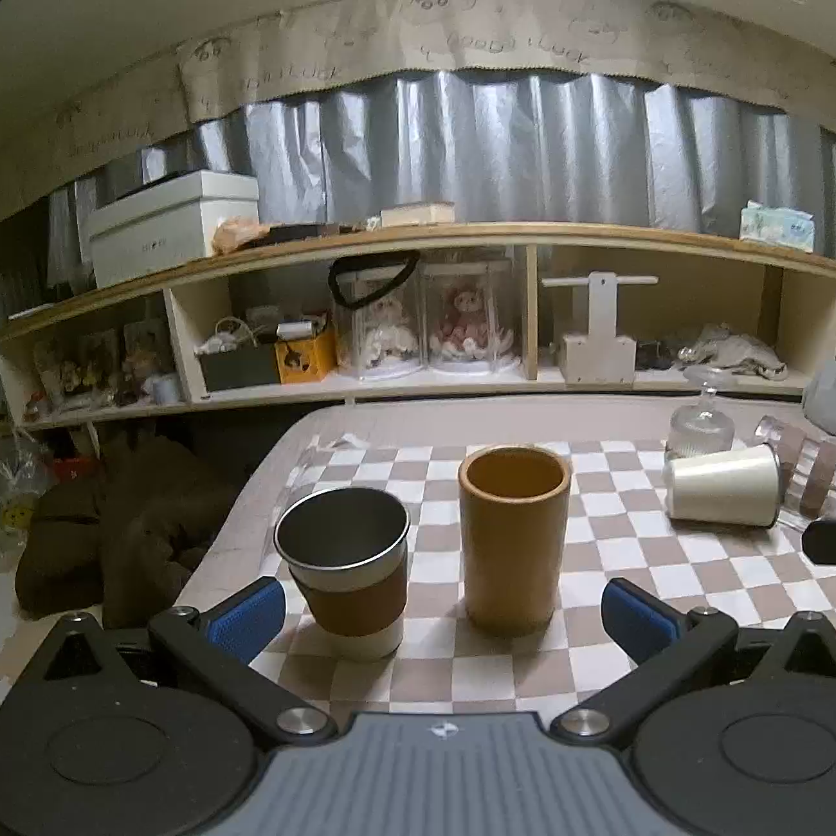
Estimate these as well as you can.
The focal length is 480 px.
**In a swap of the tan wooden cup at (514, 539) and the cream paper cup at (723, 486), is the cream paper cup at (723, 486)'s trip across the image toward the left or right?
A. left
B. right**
A

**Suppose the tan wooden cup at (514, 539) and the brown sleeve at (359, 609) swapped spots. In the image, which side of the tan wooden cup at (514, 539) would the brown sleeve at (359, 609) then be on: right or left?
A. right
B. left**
A

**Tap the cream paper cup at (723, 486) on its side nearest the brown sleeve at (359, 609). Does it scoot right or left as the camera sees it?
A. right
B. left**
A

